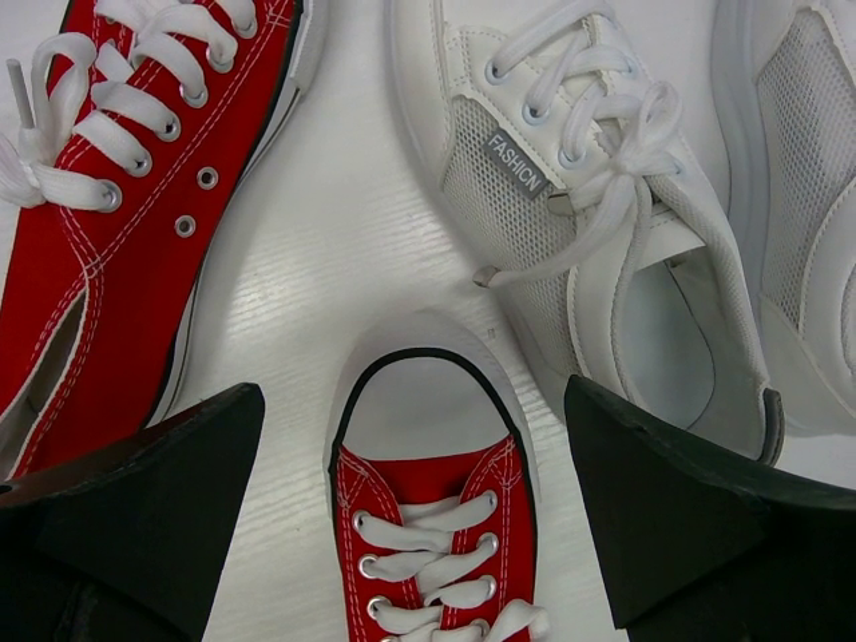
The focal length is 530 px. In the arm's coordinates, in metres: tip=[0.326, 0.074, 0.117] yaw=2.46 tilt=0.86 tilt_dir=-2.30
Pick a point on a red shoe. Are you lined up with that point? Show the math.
Red shoe: pixel (432, 471)
Spot straight below the gripper: (409, 374)
Gap right in the image ≈ 0.008 m
Gap up in the image ≈ -0.037 m
Image right, in the arm's axes = (cos(yaw), sin(yaw)) = (cos(2.46), sin(2.46)) = (-0.777, 0.630)
Image up, in the arm's axes = (-sin(yaw), cos(yaw)) = (-0.630, -0.777)
Move = gap right * image right + gap up * image up = 0.008 * (-0.777, 0.630) + (-0.037) * (-0.630, -0.777) = (0.017, 0.034) m
Goal = tip + move = (0.326, 0.074) + (0.017, 0.034) = (0.343, 0.108) m
Length of the move = sqrt(0.017^2 + 0.034^2) = 0.038 m
Lined up (within 0.02 m)? 0.038 >= 0.02, so no
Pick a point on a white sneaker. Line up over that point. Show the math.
White sneaker: pixel (554, 153)
Spot straight below the gripper: (409, 374)
Gap right in the image ≈ 0.048 m
Gap up in the image ≈ 0.075 m
Image right, in the arm's axes = (cos(yaw), sin(yaw)) = (cos(2.46), sin(2.46)) = (-0.777, 0.630)
Image up, in the arm's axes = (-sin(yaw), cos(yaw)) = (-0.630, -0.777)
Move = gap right * image right + gap up * image up = 0.048 * (-0.777, 0.630) + 0.075 * (-0.630, -0.777) = (-0.085, -0.028) m
Goal = tip + move = (0.326, 0.074) + (-0.085, -0.028) = (0.241, 0.046) m
Length of the move = sqrt((-0.085)^2 + (-0.028)^2) = 0.089 m
Lined up before moving (within 0.02 m)? 0.089 >= 0.02, so no
